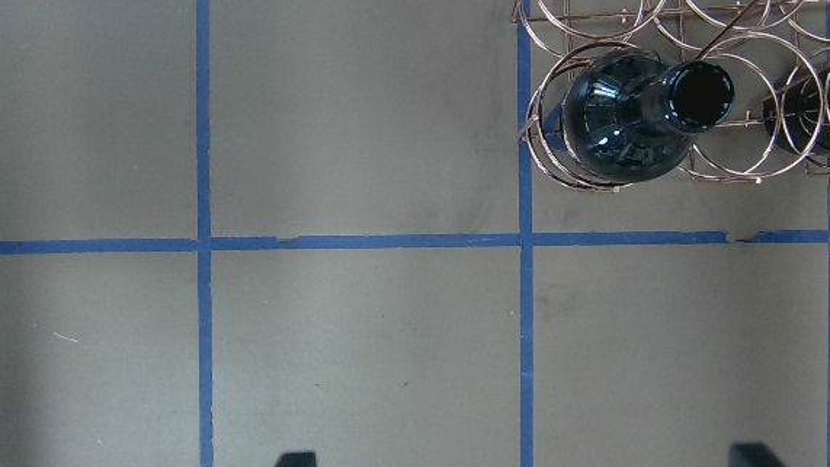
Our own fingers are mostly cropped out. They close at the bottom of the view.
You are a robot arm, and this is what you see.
[request] If the end effector travels 0.091 meters straight along where it's pointed, does it stop short of the bottle located at [634, 112]?
[reply] yes
[request] In tool terms, how much left/right and up/down until the tool tip points at the bottle located at [634, 112] in m?
[reply] right 0.065 meters, then up 0.092 meters
